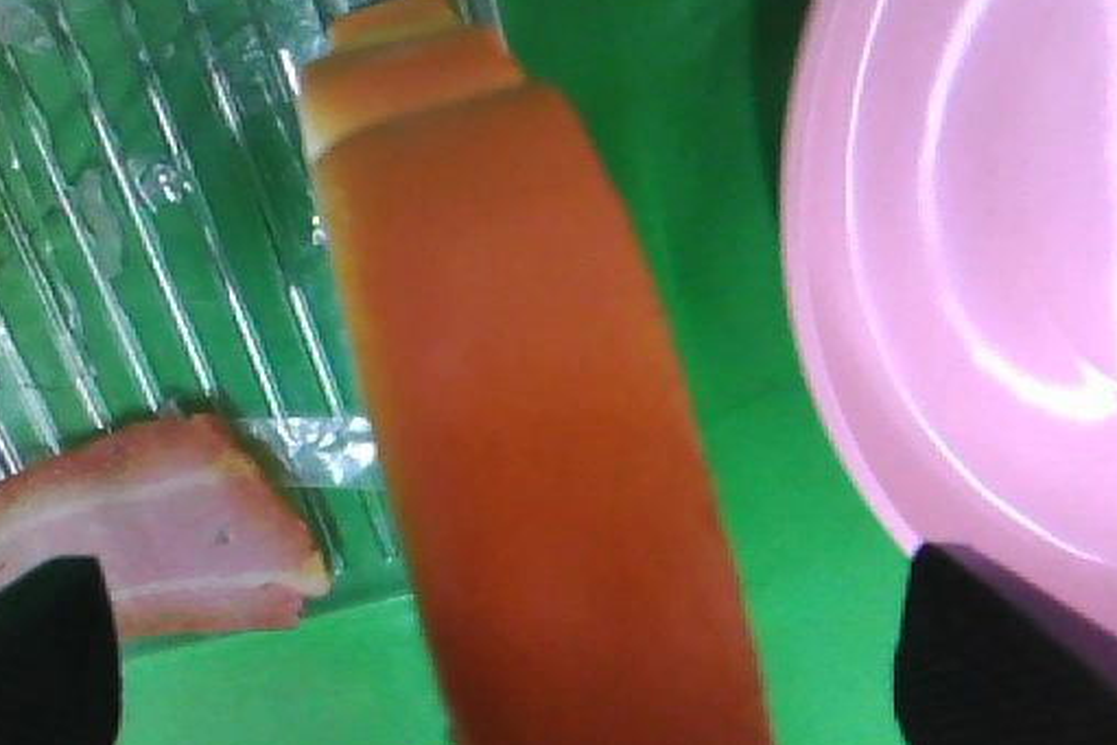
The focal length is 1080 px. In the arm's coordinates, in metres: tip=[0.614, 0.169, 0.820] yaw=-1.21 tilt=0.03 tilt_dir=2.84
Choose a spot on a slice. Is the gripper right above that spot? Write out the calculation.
Slice: at (200, 545)
Going straight down, the gripper lands at: (507, 337)
Gap right in the image ≈ -0.057 m
Gap up in the image ≈ -0.040 m
Image right, in the arm's axes = (cos(yaw), sin(yaw)) = (cos(-1.21), sin(-1.21)) = (0.353, -0.936)
Image up, in the arm's axes = (-sin(yaw), cos(yaw)) = (0.936, 0.353)
Move = gap right × image right + gap up × image up = -0.057 × (0.353, -0.936) + (-0.040) × (0.936, 0.353) = (-0.058, 0.039) m
Target = tip + move = (0.614, 0.169) + (-0.058, 0.039) = (0.556, 0.208) m
Distance to move = √((-0.058)² + 0.039²) = 0.070 m
Lined up (within 0.02 m)? 0.070 ≥ 0.02, so no
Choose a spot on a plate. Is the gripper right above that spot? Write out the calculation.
Plate: at (997, 171)
Going straight down, the gripper lands at: (507, 337)
Gap right in the image ≈ 0.082 m
Gap up in the image ≈ 0.035 m
Image right, in the arm's axes = (cos(yaw), sin(yaw)) = (cos(-1.21), sin(-1.21)) = (0.353, -0.936)
Image up, in the arm's axes = (-sin(yaw), cos(yaw)) = (0.936, 0.353)
Move = gap right × image right + gap up × image up = 0.082 × (0.353, -0.936) + 0.035 × (0.936, 0.353) = (0.062, -0.064) m
Target = tip + move = (0.614, 0.169) + (0.062, -0.064) = (0.676, 0.105) m
Distance to move = √(0.062² + (-0.064)²) = 0.089 m
Lined up (within 0.02 m)? 0.089 ≥ 0.02, so no
